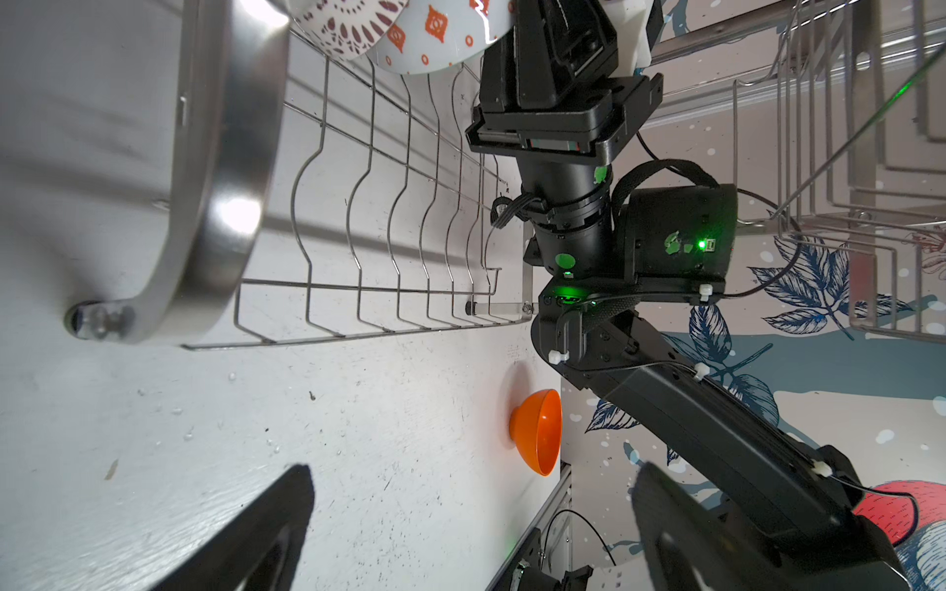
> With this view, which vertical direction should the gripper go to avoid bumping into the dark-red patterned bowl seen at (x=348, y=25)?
Down
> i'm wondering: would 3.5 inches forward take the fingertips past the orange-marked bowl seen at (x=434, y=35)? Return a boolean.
False
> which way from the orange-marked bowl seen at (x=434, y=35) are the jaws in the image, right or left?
Right
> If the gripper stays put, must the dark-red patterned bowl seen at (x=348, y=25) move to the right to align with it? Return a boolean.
True
